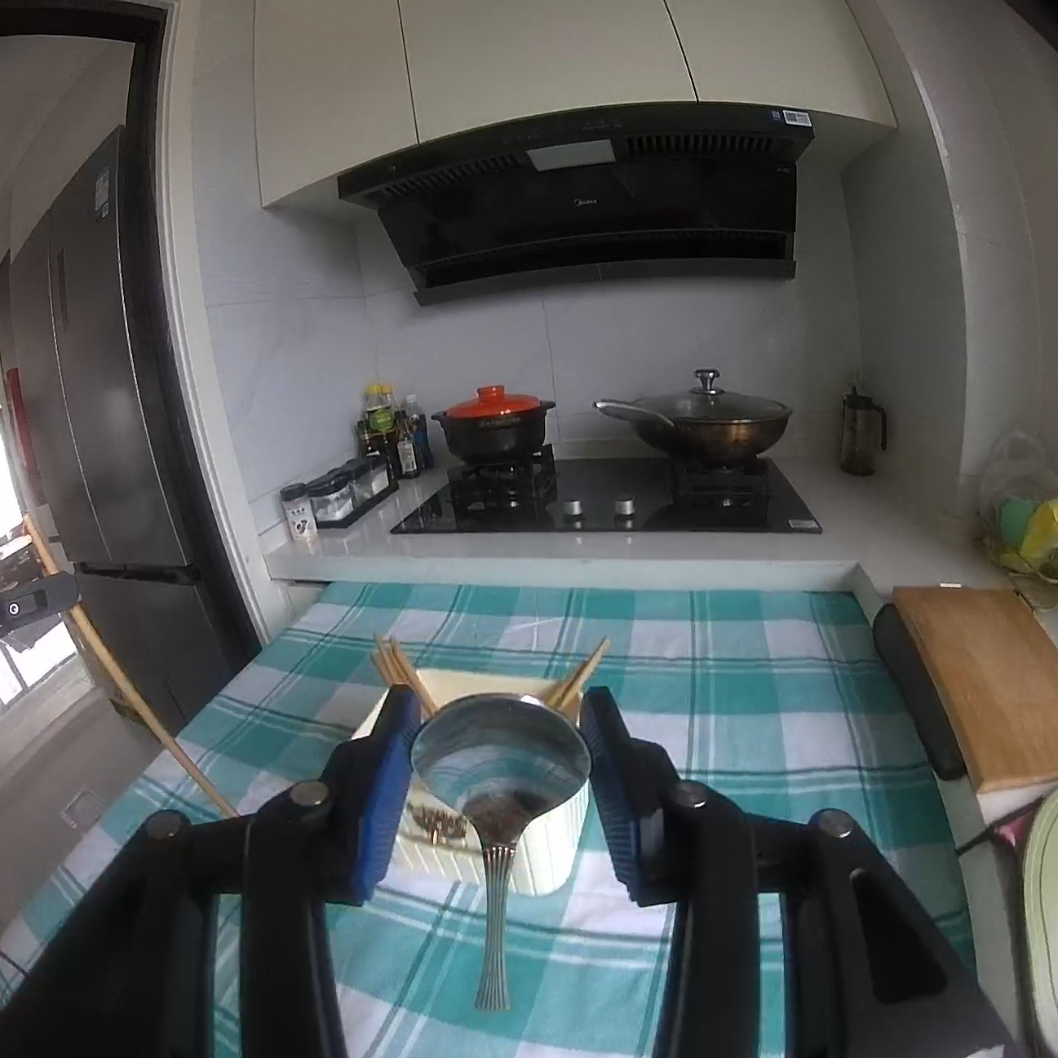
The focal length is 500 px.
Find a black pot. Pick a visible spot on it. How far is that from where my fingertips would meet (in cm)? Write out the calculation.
Where the fingertips would meet: at (501, 702), depth ~ 12.9 cm
Black pot: at (512, 436), depth ~ 94.1 cm
Forward = object depth - fingertip depth = 94.1 - 12.9 = 81.2 cm
Right of the fingertips ~ 2.8 cm
Down from the fingertips ~ -28.2 cm
Straight-line distance = sqrt(forward**2 + right**2 + down**2) = sqrt(81.2**2 + 2.8**2 + (-28.2)**2) = 86.0 cm
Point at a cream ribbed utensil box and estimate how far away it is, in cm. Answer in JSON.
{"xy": [435, 841], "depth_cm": 32.7}
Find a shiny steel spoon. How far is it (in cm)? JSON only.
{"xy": [503, 760], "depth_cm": 11.1}
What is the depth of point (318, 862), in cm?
6.6
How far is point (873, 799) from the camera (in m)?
0.32
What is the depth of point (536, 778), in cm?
10.8
